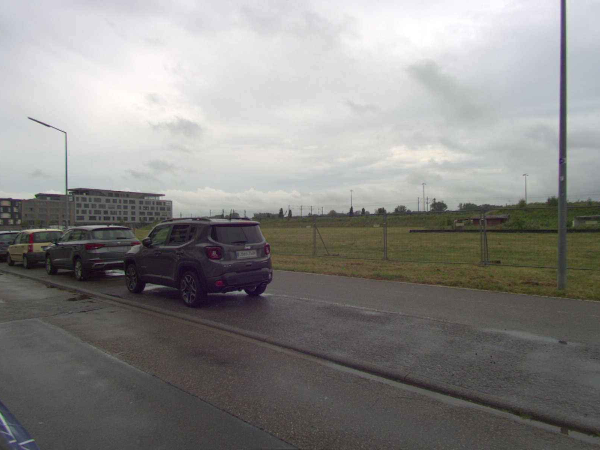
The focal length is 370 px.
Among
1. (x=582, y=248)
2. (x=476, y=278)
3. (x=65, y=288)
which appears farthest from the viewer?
(x=582, y=248)

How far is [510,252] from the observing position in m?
16.9

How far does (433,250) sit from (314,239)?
6.78m

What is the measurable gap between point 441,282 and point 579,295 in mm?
2613

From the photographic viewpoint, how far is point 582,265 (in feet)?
40.0

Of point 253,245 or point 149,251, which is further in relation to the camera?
point 149,251

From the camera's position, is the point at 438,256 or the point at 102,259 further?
the point at 438,256

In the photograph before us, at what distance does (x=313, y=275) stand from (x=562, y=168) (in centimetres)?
640

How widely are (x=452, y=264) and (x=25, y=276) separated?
14644 mm

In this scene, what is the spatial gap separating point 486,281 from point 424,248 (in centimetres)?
1245

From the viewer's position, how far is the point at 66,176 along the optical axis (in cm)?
2724

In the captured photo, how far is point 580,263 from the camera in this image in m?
12.6

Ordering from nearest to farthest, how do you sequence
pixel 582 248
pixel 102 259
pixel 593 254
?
pixel 102 259 → pixel 593 254 → pixel 582 248

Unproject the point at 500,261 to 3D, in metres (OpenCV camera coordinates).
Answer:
(6.98, 1.26, 13.22)

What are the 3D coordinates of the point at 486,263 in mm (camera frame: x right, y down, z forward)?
(6133, 1230, 12422)

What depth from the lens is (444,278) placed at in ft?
31.3

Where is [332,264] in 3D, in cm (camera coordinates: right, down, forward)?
(115, 139, 1351)

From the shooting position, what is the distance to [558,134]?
787cm

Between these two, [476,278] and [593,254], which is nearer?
[476,278]

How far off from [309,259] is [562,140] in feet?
32.2

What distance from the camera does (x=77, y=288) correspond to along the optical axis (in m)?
9.89

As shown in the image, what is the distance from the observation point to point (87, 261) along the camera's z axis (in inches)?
415

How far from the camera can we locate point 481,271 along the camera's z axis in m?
10.0
